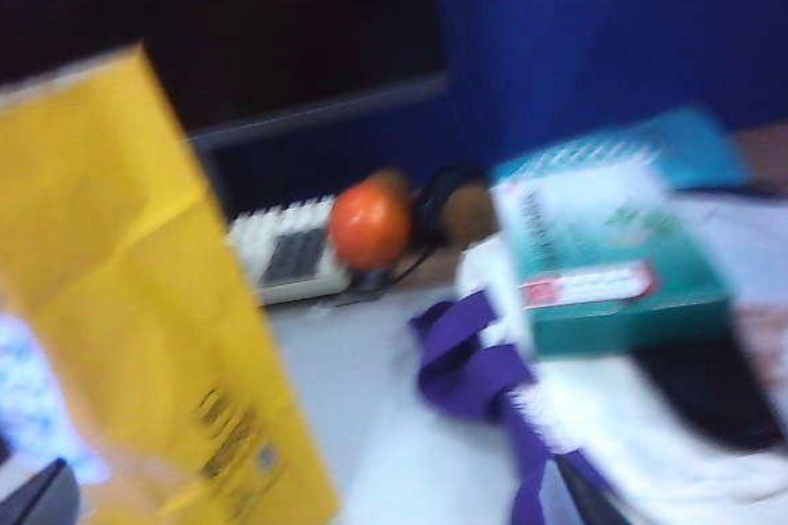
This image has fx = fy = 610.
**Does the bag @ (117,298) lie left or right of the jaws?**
left

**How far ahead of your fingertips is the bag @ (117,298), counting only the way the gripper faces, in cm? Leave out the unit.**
14.0

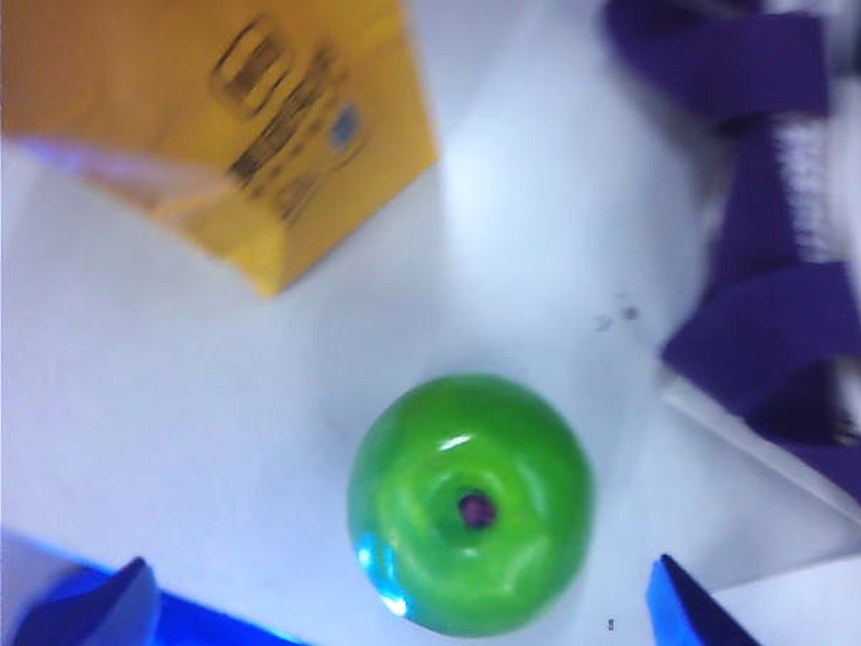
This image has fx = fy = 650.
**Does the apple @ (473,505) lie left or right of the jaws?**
right

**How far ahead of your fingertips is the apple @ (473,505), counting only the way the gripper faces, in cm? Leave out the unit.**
6.6

